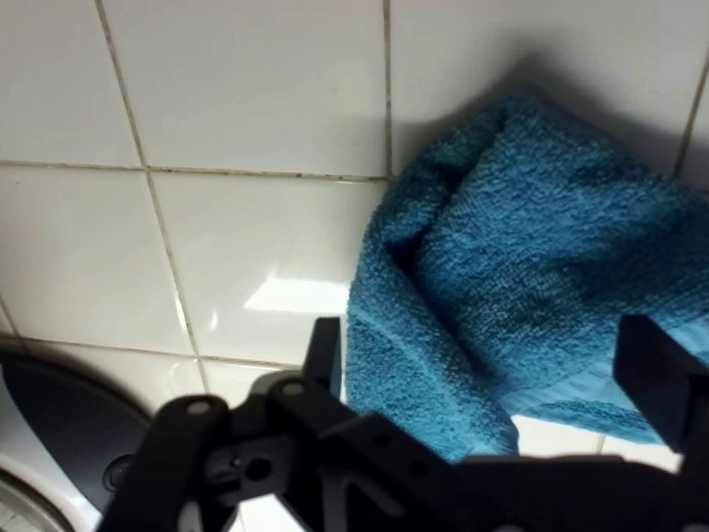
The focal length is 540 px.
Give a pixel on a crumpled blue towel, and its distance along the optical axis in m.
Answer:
[538,250], 0.204 m

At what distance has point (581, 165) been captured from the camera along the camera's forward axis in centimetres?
18.5

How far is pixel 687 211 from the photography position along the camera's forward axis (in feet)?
0.60

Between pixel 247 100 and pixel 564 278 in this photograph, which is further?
pixel 247 100

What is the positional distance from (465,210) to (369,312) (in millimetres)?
55

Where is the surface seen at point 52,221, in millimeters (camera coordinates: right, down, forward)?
(-151, -22, 279)

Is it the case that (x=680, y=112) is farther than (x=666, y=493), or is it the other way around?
(x=680, y=112)

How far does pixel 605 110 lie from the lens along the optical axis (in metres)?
0.19

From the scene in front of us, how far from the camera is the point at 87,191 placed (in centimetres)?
26.4

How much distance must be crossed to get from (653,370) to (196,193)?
198mm

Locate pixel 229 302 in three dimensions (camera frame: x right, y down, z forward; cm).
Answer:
(-6.4, 1.9, 28.4)

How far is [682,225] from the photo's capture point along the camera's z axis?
0.606 feet

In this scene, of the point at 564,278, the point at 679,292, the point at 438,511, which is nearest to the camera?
the point at 438,511

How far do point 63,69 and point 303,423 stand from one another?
20.3 centimetres

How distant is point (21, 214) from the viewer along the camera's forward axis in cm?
28.0

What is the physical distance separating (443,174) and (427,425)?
0.360 feet

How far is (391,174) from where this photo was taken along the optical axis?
226mm

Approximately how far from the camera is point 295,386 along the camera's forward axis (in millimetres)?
117
